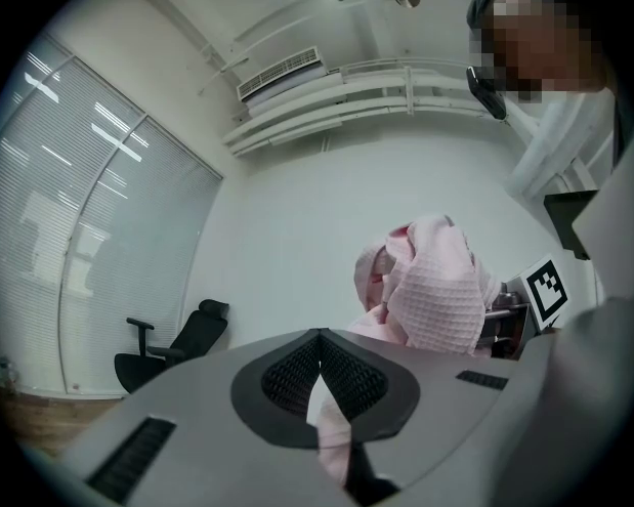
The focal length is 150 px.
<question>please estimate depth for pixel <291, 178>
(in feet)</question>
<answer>4.9</answer>
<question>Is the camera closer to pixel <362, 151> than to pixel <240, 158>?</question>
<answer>yes</answer>
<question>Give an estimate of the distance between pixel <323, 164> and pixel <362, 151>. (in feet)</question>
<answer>1.3</answer>
